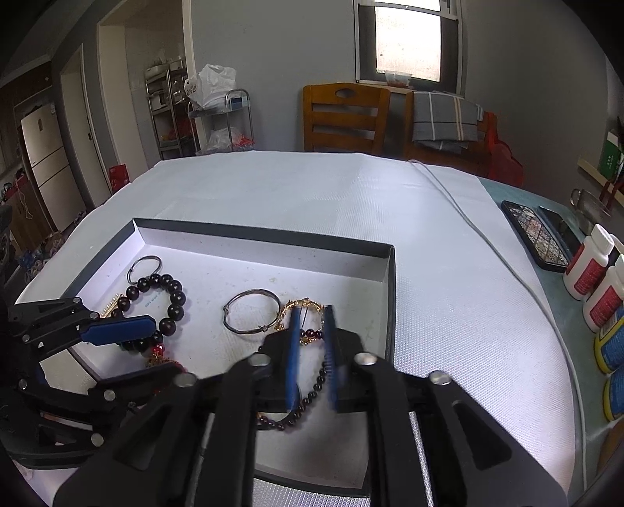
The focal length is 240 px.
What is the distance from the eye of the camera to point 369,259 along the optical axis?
0.192m

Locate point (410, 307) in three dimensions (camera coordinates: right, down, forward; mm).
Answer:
(84, 42, 184)

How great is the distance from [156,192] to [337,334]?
1.497 ft

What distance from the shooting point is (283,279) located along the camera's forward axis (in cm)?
21.0

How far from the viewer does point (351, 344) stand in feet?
0.296

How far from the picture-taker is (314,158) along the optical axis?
17.63 inches

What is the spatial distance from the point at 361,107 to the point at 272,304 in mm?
1057

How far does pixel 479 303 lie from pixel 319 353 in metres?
0.153

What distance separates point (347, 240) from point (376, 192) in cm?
17.8

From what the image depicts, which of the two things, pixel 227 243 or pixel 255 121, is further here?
pixel 255 121

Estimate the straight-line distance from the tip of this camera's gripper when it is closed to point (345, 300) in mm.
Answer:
68

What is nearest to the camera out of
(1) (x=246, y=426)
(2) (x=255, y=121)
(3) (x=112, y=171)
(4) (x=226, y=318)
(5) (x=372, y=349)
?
(1) (x=246, y=426)

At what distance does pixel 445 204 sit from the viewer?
0.998ft

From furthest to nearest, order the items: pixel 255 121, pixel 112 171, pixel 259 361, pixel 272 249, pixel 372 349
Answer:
1. pixel 112 171
2. pixel 255 121
3. pixel 272 249
4. pixel 372 349
5. pixel 259 361

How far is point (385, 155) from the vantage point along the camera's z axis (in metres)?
1.026

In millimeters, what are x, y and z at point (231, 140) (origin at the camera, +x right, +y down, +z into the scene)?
(-375, -559, 1029)

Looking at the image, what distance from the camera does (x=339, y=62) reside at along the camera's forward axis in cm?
85.7

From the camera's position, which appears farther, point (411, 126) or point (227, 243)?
point (411, 126)

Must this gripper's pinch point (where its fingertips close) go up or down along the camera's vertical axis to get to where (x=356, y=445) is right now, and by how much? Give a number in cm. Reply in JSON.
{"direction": "down", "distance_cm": 7.5}

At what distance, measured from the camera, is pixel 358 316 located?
0.178m

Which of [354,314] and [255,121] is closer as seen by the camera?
[354,314]

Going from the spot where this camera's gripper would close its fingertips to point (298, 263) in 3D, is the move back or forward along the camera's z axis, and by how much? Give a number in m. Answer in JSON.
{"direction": "forward", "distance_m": 0.084}

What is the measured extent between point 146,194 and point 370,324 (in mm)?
468

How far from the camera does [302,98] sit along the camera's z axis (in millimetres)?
1012

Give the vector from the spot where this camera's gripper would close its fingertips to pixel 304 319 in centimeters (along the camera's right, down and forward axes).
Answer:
(-0.4, 1.1, 4.9)

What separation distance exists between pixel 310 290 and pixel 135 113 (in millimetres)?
2621

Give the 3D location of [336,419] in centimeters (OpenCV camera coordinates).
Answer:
(1.7, 9.9, 12.1)
